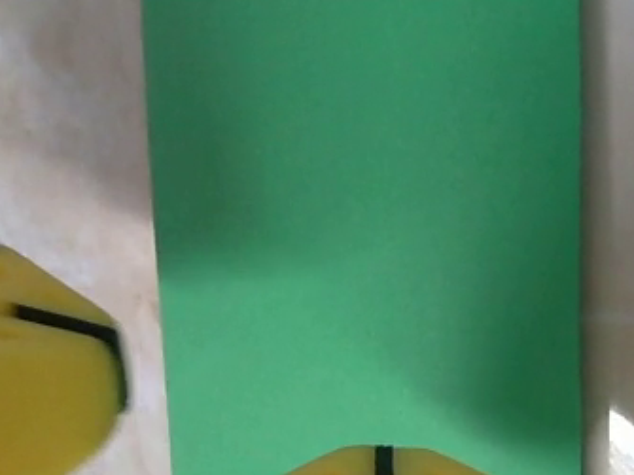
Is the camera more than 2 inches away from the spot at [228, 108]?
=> Yes
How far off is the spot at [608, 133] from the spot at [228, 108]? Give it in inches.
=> 3.0
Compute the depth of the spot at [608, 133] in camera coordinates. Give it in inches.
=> 3.6
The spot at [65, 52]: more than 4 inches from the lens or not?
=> Yes
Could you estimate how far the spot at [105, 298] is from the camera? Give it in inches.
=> 8.0
